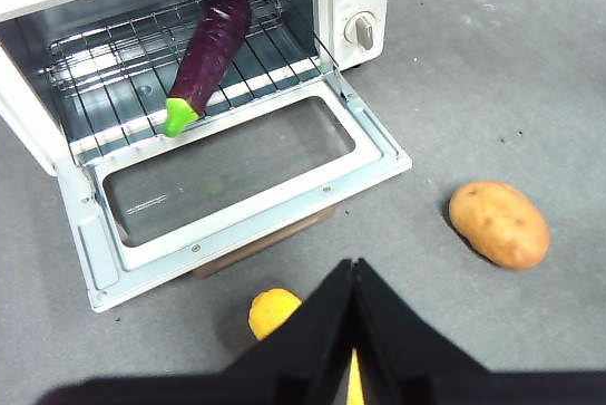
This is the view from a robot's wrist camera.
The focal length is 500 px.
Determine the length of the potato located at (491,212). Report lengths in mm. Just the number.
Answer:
90
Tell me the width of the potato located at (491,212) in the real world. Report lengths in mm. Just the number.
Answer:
63
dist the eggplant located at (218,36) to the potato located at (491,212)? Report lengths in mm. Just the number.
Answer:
298
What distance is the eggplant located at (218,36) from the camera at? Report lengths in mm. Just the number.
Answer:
478
